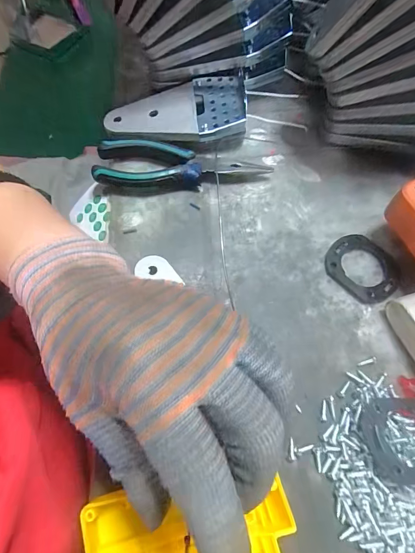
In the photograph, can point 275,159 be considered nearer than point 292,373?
No

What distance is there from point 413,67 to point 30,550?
0.487 meters

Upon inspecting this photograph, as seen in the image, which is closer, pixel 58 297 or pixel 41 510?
pixel 58 297

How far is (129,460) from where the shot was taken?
144 millimetres

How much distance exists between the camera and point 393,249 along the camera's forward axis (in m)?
0.308

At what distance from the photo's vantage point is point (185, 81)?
1.105ft

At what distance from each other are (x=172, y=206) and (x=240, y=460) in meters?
0.222

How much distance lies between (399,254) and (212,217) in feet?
0.543

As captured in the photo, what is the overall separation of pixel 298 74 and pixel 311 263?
0.201m

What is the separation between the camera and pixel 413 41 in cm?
24.6

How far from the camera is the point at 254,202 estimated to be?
312mm

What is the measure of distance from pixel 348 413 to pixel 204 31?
1.086 ft

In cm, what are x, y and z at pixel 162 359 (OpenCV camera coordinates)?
(-1.7, 3.1, 12.4)

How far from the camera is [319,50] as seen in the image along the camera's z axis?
270 millimetres

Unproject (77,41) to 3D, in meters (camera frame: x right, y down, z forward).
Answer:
(-0.575, -1.036, 1.377)

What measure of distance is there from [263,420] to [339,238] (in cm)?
21.9

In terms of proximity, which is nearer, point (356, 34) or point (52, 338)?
point (52, 338)

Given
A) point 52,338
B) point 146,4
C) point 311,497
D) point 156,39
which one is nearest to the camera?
point 52,338

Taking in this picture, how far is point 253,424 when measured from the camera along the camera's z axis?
4.81 inches

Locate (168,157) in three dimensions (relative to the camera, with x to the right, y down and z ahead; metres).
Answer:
(-0.039, -0.115, 0.314)

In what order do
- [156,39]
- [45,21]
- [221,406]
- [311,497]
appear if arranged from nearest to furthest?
1. [221,406]
2. [311,497]
3. [156,39]
4. [45,21]

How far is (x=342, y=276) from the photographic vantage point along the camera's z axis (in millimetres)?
286

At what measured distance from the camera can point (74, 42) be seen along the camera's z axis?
1391 millimetres
